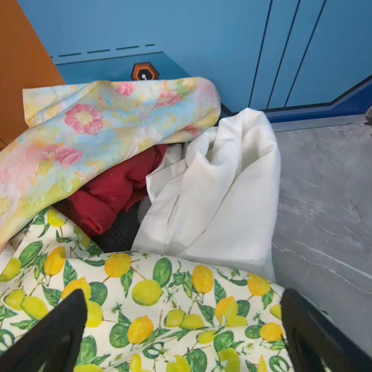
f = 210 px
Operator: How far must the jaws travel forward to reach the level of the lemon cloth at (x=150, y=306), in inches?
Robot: 2.1 in
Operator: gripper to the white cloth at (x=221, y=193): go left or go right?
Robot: right
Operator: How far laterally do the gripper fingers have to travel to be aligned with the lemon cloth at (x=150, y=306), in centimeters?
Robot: 2.7 cm left
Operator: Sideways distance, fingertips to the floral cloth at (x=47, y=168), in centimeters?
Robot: 14.4 cm left
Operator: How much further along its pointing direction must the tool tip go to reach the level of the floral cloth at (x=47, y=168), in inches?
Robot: 5.8 in
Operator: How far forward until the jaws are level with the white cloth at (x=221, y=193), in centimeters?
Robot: 12.9 cm
